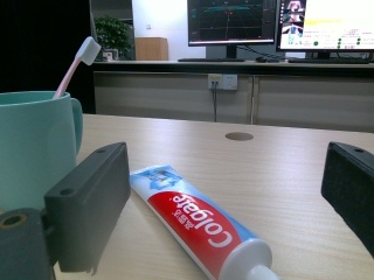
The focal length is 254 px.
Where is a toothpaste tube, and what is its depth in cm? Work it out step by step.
Position in the image: (196, 224)
Edges: (185, 251), (220, 208)
Size in pixels = sqrt((220 - 185)^2 + (251 - 208)^2) = 55 px
Real size: about 3.6 cm
Depth = focal length * real size / size in pixels = 254 * 3.6 / 55 = 16.6 cm
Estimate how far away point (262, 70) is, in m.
1.065
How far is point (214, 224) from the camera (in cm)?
15.8
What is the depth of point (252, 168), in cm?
31.6
